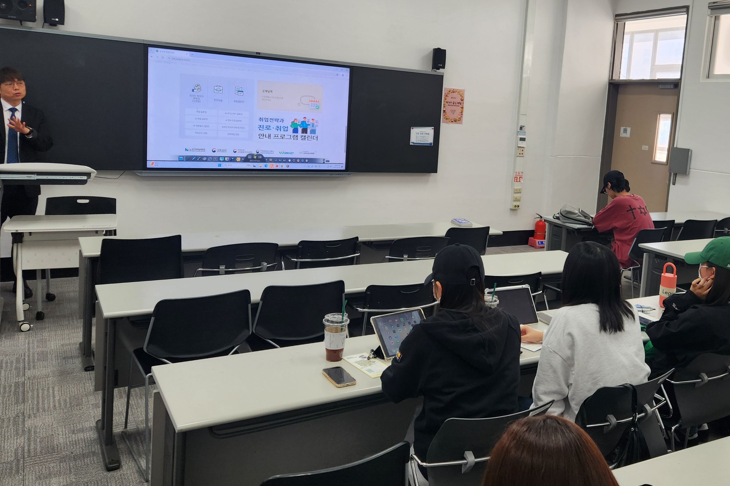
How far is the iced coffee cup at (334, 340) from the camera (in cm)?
213.8
